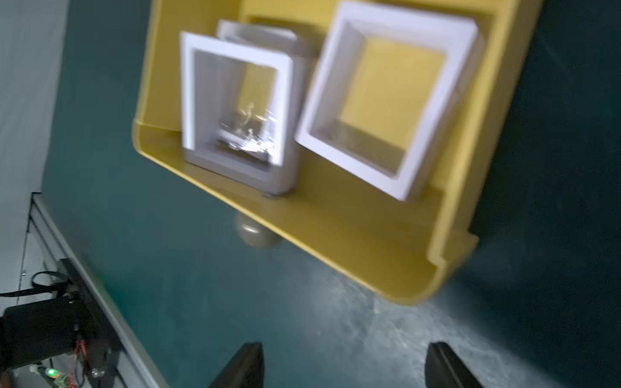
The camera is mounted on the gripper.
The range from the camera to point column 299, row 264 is 189 mm.
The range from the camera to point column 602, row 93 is 105 mm.
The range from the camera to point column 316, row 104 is 157 mm.
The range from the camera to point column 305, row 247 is 119 mm.
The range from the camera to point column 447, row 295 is 134 mm.
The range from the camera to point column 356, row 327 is 162 mm.
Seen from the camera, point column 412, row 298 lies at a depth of 95 mm.
